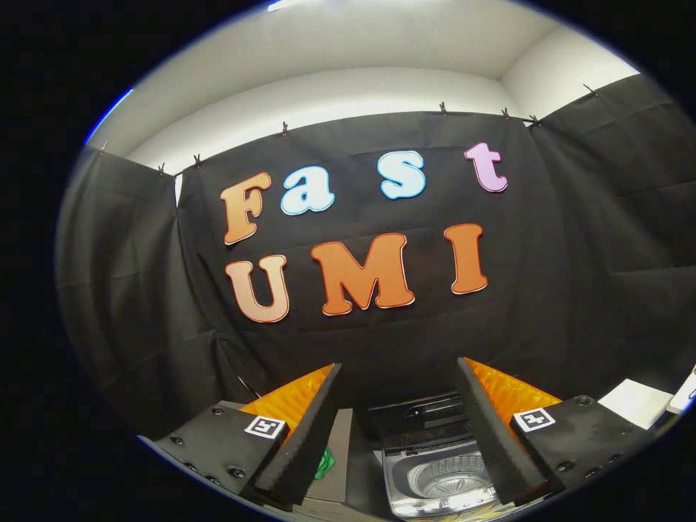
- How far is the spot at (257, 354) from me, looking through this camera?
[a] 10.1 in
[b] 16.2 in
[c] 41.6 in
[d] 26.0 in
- c
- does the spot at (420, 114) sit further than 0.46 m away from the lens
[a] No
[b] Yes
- b
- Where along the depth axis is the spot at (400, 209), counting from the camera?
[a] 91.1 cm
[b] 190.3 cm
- a
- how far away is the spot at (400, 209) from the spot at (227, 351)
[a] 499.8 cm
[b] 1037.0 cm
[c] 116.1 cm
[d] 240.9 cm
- c
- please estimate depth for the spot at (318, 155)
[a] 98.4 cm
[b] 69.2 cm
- a
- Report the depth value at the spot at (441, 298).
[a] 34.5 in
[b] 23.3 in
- a
